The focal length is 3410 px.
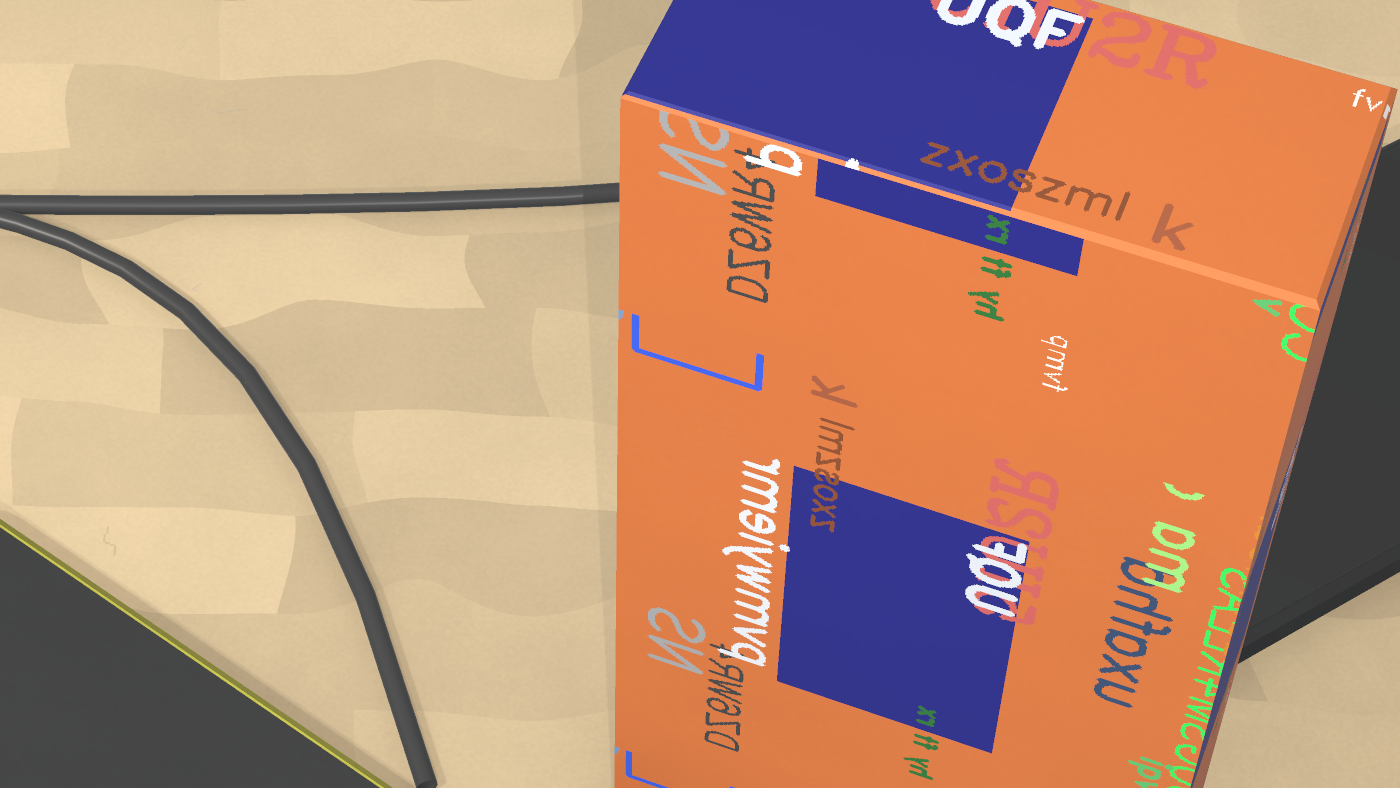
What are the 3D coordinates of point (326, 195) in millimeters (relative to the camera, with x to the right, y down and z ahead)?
(-69, -37, 630)

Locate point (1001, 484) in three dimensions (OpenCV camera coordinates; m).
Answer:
(0.039, 0.012, 0.443)

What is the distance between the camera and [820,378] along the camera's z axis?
1.444ft

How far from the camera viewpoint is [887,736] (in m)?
0.501

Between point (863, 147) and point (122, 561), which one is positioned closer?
point (863, 147)

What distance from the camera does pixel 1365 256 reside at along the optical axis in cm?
62.1

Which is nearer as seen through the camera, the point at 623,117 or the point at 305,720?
the point at 623,117

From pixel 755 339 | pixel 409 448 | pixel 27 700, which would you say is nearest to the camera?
pixel 755 339

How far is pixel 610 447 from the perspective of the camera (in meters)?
0.601

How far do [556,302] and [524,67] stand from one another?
0.190 ft

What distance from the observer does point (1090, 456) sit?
0.432m

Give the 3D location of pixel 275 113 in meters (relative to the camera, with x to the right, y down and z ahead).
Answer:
(-0.080, -0.053, 0.646)

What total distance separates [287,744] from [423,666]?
30mm

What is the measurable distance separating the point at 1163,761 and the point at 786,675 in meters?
0.057

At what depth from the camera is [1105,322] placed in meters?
0.411

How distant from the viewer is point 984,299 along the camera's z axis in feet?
1.364

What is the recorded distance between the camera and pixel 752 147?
16.15 inches

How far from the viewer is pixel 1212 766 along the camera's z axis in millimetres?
565

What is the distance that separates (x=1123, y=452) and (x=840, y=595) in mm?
62

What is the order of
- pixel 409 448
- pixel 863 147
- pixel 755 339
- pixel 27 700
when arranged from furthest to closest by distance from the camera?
pixel 409 448, pixel 27 700, pixel 755 339, pixel 863 147

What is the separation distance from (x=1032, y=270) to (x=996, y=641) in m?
0.080

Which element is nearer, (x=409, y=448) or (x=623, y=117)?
(x=623, y=117)

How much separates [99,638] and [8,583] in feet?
0.064
